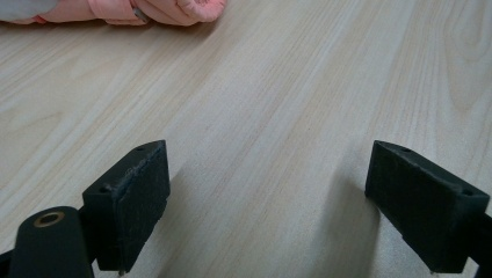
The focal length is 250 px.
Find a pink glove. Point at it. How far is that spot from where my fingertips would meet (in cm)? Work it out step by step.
Where the fingertips would meet: at (267, 155), depth ~ 11.4 cm
Pink glove: at (183, 13), depth ~ 13.3 cm
Forward = object depth - fingertip depth = 13.3 - 11.4 = 1.9 cm
Right of the fingertips ~ -4.3 cm
Down from the fingertips ~ -7.4 cm
Straight-line distance = sqrt(forward**2 + right**2 + down**2) = sqrt(1.9**2 + (-4.3)**2 + (-7.4)**2) = 8.8 cm
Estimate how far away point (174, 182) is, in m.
0.106
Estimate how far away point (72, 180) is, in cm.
10.6
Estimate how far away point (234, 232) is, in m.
0.097
